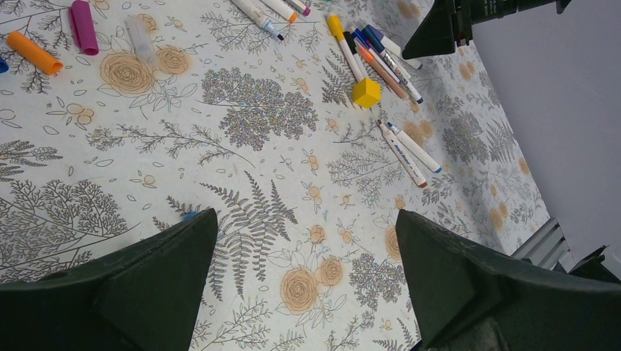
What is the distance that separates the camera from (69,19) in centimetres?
24.5

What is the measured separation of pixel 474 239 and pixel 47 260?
1.654 feet

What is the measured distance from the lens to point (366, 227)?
359 millimetres

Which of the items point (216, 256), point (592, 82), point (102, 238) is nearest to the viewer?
point (102, 238)

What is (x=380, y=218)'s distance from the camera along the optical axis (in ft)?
1.232

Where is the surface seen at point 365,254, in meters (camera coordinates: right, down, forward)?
(0.058, 0.083, 0.347)

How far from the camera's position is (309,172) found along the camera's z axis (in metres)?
0.335

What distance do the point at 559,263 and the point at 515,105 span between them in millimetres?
345

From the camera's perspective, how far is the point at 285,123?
33.7cm

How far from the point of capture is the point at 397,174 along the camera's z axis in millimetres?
418

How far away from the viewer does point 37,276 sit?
192mm

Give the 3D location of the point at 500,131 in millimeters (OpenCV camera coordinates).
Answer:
(393, -98, 651)

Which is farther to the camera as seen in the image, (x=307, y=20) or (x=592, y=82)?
(x=592, y=82)

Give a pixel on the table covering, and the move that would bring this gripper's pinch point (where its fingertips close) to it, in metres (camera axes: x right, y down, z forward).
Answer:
[242,183], offset (-0.061, -0.014, 0.139)

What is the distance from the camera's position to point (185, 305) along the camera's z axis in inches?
4.35

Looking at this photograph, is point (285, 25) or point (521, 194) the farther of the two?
point (521, 194)

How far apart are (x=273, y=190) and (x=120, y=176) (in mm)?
128

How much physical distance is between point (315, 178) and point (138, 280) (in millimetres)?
263
